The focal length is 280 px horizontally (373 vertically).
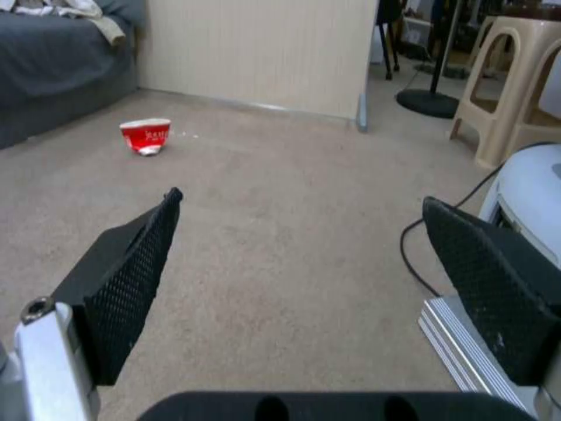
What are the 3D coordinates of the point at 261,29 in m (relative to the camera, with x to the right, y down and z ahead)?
(-0.089, -0.649, 1.335)

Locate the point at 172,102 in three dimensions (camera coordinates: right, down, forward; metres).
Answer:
(-0.536, -0.413, 1.406)

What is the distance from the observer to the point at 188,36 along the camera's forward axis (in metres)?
1.399

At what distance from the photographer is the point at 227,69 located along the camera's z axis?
4.684ft

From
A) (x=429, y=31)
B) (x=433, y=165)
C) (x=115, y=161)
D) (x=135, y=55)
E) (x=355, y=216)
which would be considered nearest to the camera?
(x=355, y=216)

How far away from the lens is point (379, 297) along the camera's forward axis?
580 mm

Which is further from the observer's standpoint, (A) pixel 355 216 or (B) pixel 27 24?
(B) pixel 27 24

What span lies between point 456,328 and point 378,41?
251.8 cm

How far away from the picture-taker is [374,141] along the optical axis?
4.074ft

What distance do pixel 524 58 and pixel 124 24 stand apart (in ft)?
5.302

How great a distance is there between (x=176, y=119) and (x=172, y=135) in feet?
0.494

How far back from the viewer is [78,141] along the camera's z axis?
1.009 m

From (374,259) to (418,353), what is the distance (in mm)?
203

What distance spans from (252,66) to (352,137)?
1.839ft

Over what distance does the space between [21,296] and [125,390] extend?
276 millimetres

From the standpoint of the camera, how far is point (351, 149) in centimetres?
114.4

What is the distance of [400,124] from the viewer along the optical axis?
143.9 cm

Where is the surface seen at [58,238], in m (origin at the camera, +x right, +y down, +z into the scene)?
(-0.495, 0.043, 0.631)

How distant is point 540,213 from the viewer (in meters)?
0.463

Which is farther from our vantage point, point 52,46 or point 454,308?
point 52,46

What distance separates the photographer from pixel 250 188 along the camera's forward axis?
0.857m

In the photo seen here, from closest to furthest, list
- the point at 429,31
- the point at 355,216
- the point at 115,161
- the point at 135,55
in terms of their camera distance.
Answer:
1. the point at 355,216
2. the point at 115,161
3. the point at 135,55
4. the point at 429,31

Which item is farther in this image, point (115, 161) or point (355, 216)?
point (115, 161)
